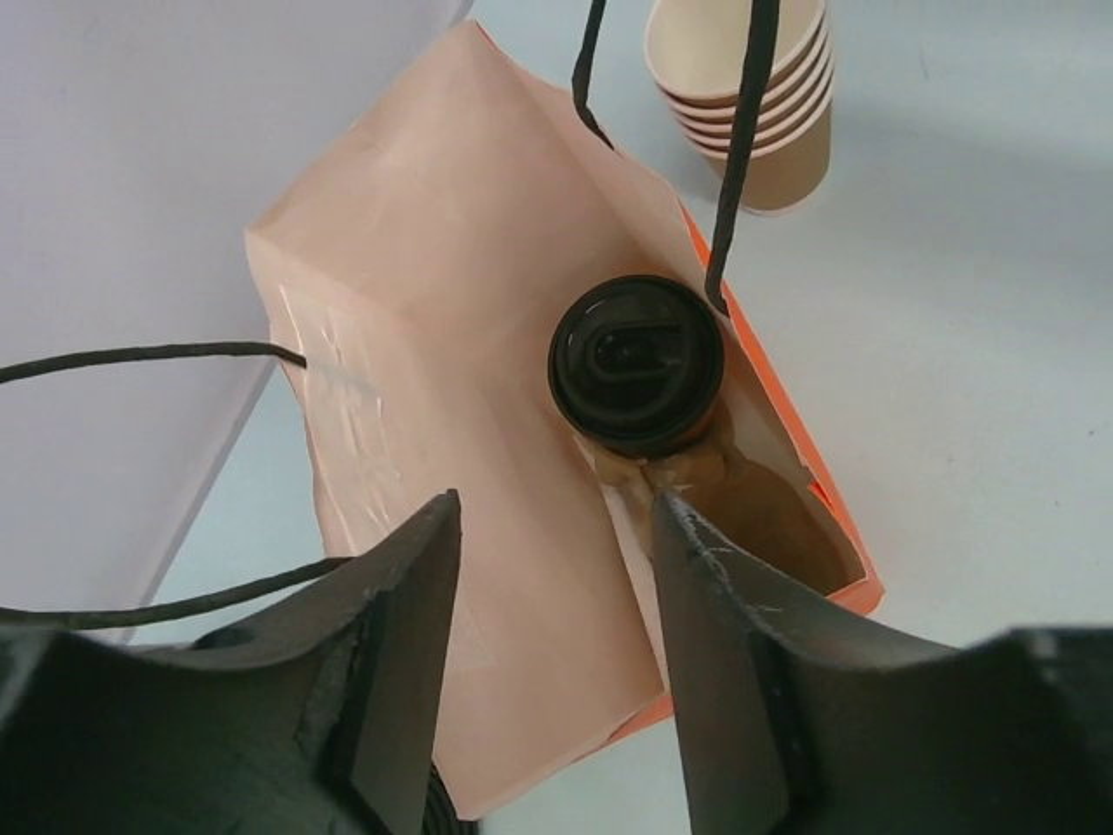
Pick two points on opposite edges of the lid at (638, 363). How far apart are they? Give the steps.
True size ≈ 8.5 cm
Opposite edges: (574, 307), (701, 418)
Apparent size = √((701 - 574)² + (418 - 307)²) = 169 px
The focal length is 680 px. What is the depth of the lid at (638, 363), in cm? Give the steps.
Distance from the camera = focal length × true size / apparent size = 680 × 8.5 / 169 = 34.2 cm
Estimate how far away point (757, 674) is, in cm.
7.6
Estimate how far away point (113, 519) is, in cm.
60.0
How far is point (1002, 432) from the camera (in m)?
0.36
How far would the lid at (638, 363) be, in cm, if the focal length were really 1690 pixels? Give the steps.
Distance from the camera = focal length × true size / apparent size = 1690 × 8.5 / 169 = 85.0 cm
